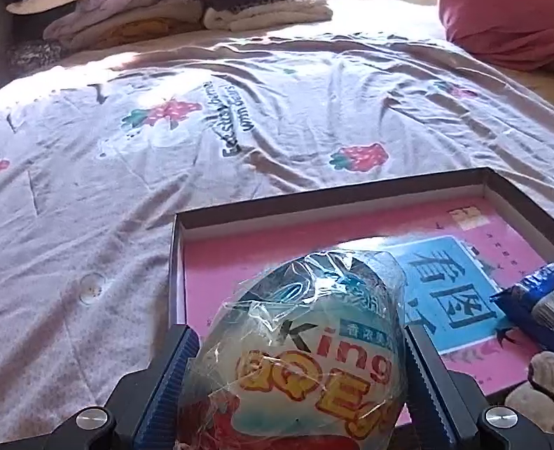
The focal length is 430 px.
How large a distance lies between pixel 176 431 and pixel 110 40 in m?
1.248

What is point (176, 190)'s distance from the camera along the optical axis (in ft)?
1.413

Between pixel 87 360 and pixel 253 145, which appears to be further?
pixel 253 145

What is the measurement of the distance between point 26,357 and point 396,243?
29.9 cm

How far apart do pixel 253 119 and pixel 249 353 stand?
19.98 inches

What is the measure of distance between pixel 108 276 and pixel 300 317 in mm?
280

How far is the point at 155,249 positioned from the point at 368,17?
44.05 inches

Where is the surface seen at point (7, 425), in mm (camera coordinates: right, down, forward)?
(-173, 127, 215)

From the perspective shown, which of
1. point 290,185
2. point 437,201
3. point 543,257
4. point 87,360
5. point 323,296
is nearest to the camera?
point 323,296

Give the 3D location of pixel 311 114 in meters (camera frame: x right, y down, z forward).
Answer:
(0.045, -0.149, 0.568)

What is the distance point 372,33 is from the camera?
96.7 cm

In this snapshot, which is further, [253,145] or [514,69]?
[514,69]

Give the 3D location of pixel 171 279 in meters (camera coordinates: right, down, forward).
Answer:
(-0.072, 0.037, 0.290)

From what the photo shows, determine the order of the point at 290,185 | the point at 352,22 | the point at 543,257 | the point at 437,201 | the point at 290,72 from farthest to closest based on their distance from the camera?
the point at 352,22 > the point at 290,72 > the point at 290,185 > the point at 437,201 > the point at 543,257

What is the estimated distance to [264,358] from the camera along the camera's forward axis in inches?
3.24

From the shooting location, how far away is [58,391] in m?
0.240

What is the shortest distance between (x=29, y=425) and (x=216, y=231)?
217mm

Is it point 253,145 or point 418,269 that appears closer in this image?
point 418,269

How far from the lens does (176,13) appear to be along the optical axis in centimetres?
112.5

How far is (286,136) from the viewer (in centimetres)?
51.9

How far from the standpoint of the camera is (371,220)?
374 mm

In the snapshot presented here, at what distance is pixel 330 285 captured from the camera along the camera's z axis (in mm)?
95

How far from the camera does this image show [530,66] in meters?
0.742
